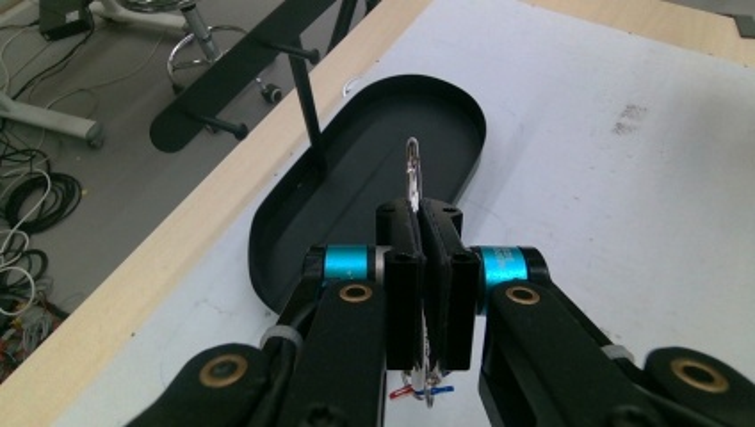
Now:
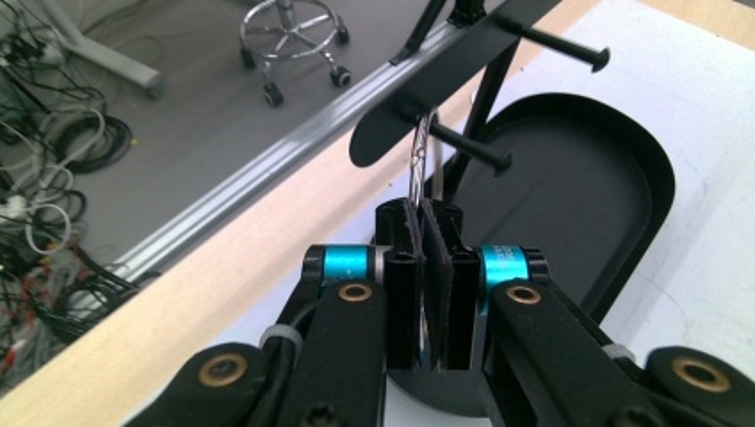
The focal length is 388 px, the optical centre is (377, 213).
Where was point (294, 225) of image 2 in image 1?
[204, 222]
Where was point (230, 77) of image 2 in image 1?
hidden
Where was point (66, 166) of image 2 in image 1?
[20, 228]
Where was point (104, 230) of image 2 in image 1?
[69, 281]
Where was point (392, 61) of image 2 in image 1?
hidden
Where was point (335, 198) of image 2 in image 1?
[235, 194]
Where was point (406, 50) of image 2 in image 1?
hidden
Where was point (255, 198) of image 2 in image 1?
hidden
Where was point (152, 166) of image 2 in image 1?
[106, 211]
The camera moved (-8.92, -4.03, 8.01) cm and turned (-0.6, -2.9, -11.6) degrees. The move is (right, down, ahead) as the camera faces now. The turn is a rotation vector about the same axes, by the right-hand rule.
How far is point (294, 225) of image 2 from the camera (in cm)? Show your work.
In image 1: (204, 222)
Lens distortion: small
Without the rotation = (204, 222) rotated by (0.6, 2.9, 11.6) degrees = (229, 186)
Shift in x = 229 − 294 = -65 px
Pixels from centre = 229 − 377 = -148 px
Depth = (focal length × move right − pixels from centre × move ahead) / shift = (388 × (-8.92) − (-148) × 8.01) / (-65) = (-3460.96 − (-1185.48)) / (-65) = -2275.48 / (-65) = 35.0 cm
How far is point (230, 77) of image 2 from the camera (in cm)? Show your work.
In image 1: hidden, so can't triangulate
Estimated depth ≈ 134.8 cm
